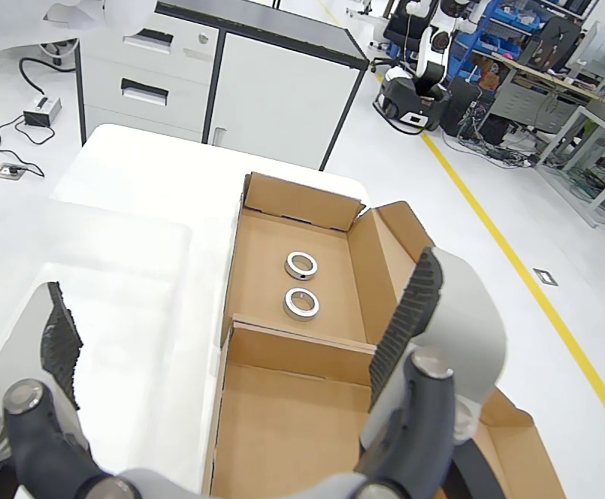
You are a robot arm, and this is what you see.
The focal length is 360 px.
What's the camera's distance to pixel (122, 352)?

37.8 cm

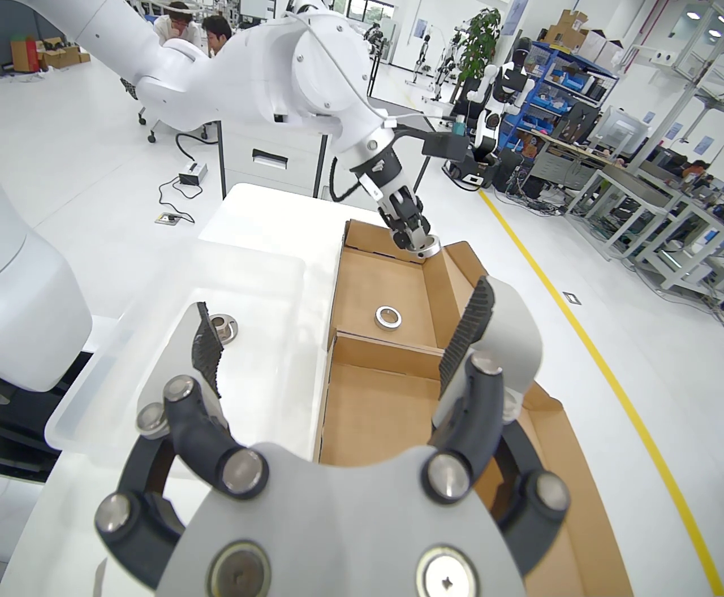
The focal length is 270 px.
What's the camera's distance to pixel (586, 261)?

271.4 cm

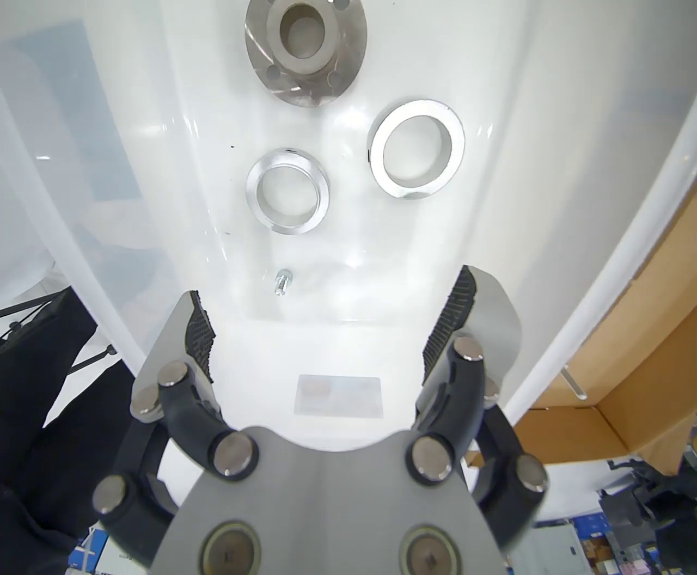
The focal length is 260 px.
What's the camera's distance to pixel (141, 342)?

11.7 cm

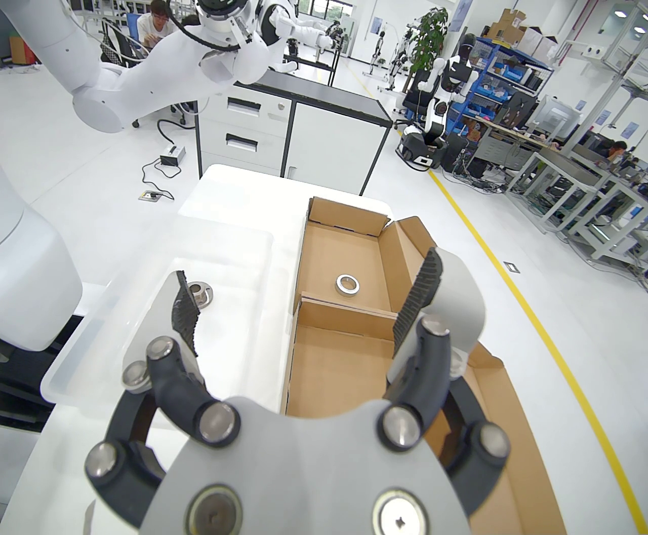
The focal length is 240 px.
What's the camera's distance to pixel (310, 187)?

78.2 cm

